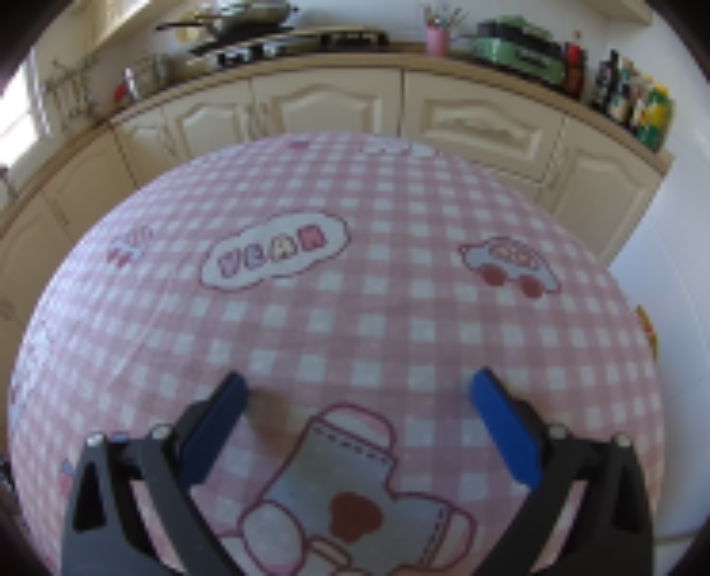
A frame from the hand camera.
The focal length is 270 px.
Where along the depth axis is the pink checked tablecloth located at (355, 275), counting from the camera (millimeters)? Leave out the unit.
147
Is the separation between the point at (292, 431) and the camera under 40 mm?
no
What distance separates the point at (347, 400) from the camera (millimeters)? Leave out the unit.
108
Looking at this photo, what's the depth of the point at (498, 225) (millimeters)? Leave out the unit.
172
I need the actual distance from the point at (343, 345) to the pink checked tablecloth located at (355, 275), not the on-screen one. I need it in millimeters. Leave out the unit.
42
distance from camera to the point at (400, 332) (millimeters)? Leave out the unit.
126
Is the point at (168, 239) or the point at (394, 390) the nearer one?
point at (394, 390)
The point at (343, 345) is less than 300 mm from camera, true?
yes
